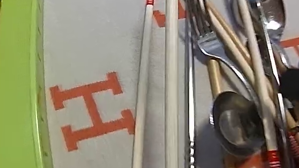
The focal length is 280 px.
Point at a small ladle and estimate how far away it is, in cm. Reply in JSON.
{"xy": [237, 120], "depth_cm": 17.0}
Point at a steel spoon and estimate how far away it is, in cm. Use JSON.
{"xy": [266, 2], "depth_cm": 21.2}
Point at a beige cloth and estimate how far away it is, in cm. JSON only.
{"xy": [98, 38], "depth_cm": 19.1}
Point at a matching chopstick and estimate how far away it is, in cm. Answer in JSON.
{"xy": [145, 75], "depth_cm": 18.7}
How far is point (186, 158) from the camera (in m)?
0.172
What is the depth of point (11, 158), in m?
0.150
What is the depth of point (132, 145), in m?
0.169
